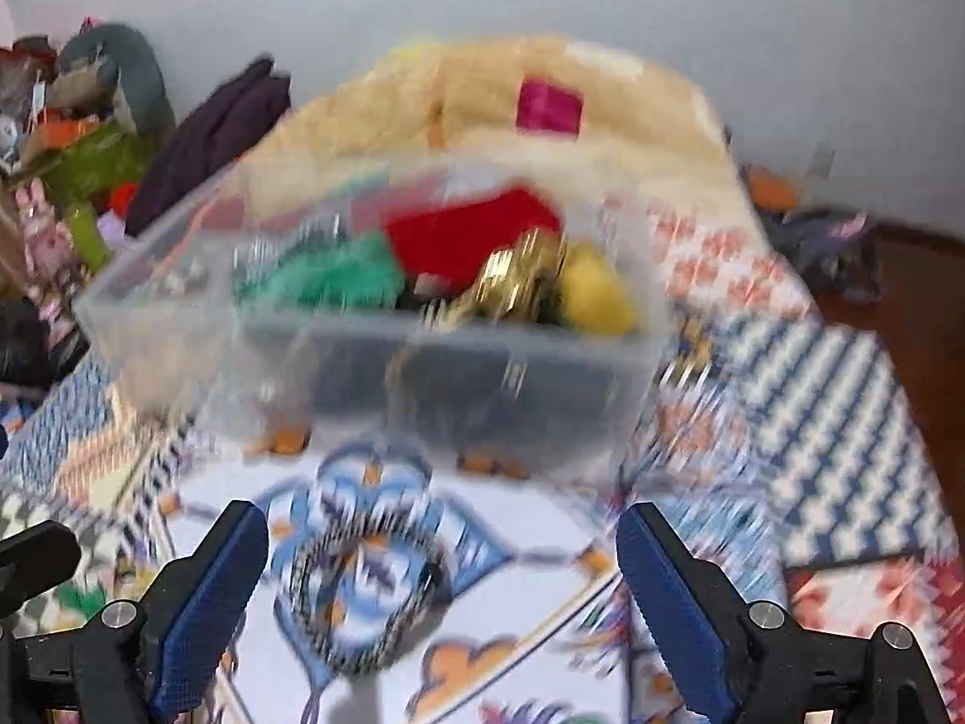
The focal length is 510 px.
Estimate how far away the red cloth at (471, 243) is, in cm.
21.2
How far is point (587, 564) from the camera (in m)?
0.17
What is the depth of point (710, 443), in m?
0.21
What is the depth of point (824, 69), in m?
0.97
